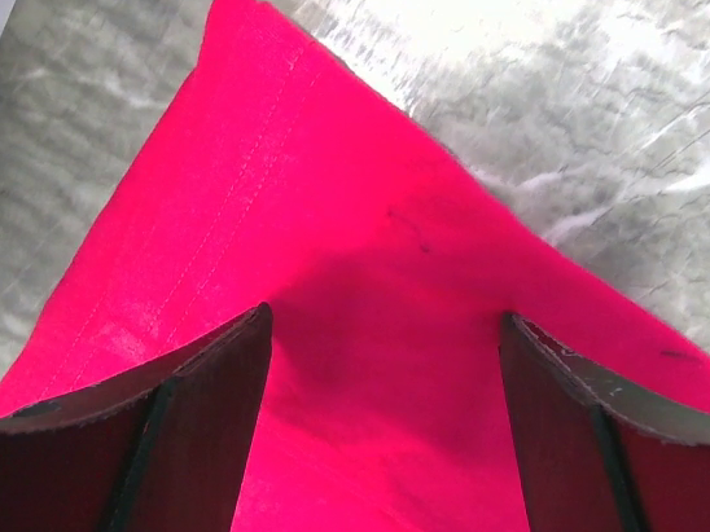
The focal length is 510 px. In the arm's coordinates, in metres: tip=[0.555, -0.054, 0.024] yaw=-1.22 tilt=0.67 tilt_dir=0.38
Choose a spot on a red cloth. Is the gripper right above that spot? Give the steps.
Red cloth: pixel (281, 187)
Where the gripper would land: (385, 318)
Gap right in the picture ~ -0.031 m
Gap up in the picture ~ 0.039 m
Picture right, in the arm's axes = (cos(yaw), sin(yaw)) = (cos(-1.22), sin(-1.22)) = (0.344, -0.939)
Picture up, in the arm's axes = (-sin(yaw), cos(yaw)) = (0.939, 0.344)
Move = gap right * picture right + gap up * picture up = -0.031 * (0.344, -0.939) + 0.039 * (0.939, 0.344) = (0.026, 0.043) m
Target = tip + move = (0.555, -0.054) + (0.026, 0.043) = (0.581, -0.011) m
Length of the move = sqrt(0.026**2 + 0.043**2) = 0.050 m
Lined up (within 0.02 m)? 0.050 >= 0.02, so no
